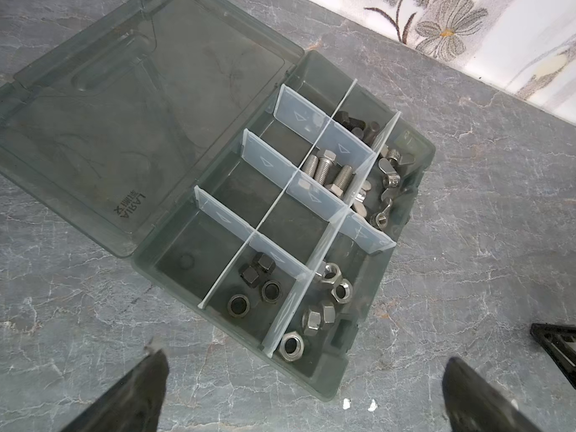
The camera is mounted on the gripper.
(1) If this photo were rotated 90 degrees clockwise, would the black hex nut at x=263, y=261 be below or above the hinged lid?
Solution: below
(2) Copying the photo's arrangement of the hinged lid and the black hex nut at x=263, y=261 onto a shelf, which side would the black hex nut at x=263, y=261 occupy, right or left?
Solution: right
(3) If the grey plastic box at x=156, y=130 were slid sideways to the nearer side edge of the photo, which edge would it reach, left or right?
Solution: left
